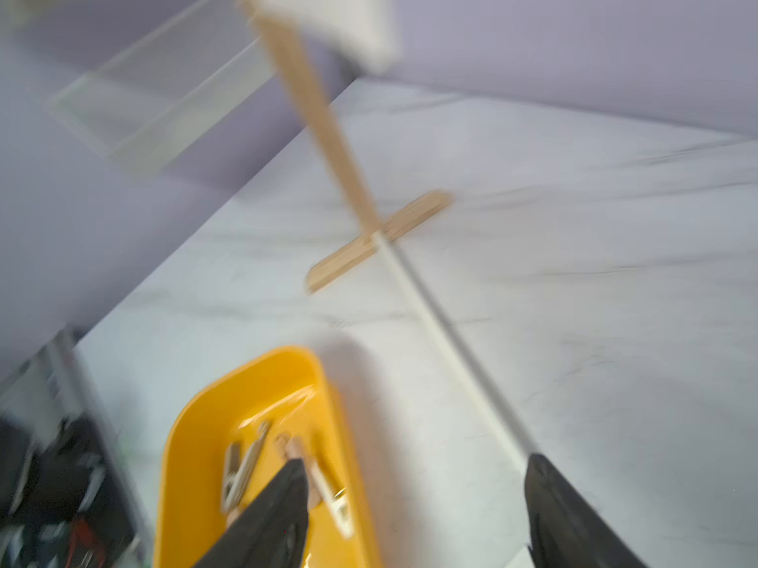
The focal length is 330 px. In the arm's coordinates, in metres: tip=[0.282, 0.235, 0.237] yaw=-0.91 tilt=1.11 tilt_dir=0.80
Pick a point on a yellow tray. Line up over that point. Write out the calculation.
Yellow tray: pixel (278, 388)
Going straight down, the gripper lands at: (484, 521)
Error right in the picture ≈ -0.206 m
Error up in the picture ≈ 0.112 m
Picture right, in the arm's axes = (cos(yaw), sin(yaw)) = (cos(-0.91), sin(-0.91)) = (0.614, -0.790)
Picture up, in the arm's axes = (-sin(yaw), cos(yaw)) = (0.790, 0.614)
Move = error right * picture right + error up * picture up = -0.206 * (0.614, -0.790) + 0.112 * (0.790, 0.614) = (-0.038, 0.232) m
New position = tip + move = (0.282, 0.235) + (-0.038, 0.232) = (0.244, 0.467) m
Length of the move = sqrt((-0.038)^2 + 0.232^2) = 0.235 m
Already lined up (within 0.02 m)? 0.235 >= 0.02, so no
